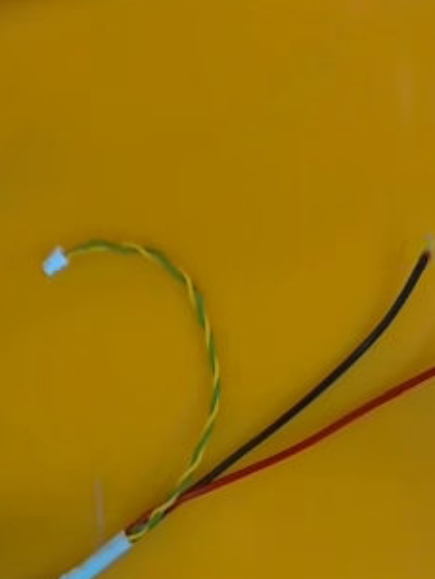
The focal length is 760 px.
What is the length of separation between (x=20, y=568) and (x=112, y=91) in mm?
124

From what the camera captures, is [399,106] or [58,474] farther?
[58,474]

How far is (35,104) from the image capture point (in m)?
0.156

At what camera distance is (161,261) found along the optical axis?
0.553 ft

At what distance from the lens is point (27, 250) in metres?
0.167

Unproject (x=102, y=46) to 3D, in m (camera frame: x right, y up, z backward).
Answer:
(-0.024, 0.050, -0.153)

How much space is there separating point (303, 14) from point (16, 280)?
8.4 centimetres

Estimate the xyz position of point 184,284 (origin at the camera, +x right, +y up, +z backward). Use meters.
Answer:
(-0.008, 0.001, -0.171)

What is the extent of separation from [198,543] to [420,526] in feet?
0.186

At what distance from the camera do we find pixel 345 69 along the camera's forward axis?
15.8 cm

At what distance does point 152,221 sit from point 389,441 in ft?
0.262

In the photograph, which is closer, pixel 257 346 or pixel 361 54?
pixel 361 54

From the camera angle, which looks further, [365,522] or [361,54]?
[365,522]

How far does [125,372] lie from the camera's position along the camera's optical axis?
0.583 ft

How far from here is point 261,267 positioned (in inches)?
6.74

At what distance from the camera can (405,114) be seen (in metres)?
0.162

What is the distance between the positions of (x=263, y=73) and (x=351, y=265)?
0.047 meters

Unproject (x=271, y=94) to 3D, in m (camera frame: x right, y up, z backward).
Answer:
(0.011, 0.041, -0.159)

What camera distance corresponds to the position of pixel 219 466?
187mm

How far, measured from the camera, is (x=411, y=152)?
0.165 meters
